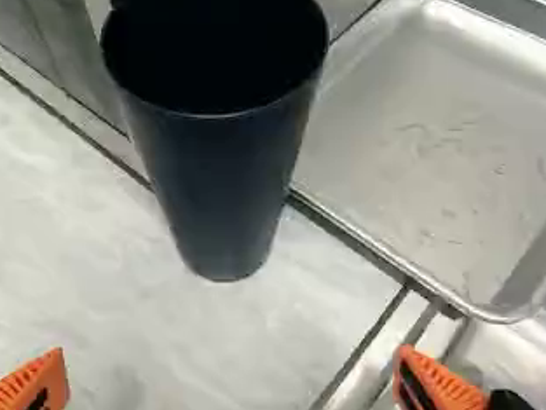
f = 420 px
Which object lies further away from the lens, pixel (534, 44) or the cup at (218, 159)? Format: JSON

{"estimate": "pixel (534, 44)"}

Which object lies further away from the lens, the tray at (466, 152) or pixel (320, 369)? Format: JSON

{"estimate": "tray at (466, 152)"}

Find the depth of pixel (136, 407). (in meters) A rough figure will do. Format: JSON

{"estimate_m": 0.23}

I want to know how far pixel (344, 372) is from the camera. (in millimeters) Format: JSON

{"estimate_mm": 253}

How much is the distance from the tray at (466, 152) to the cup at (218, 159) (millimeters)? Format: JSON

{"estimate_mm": 258}

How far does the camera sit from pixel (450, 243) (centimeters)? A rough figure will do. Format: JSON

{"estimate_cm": 30}

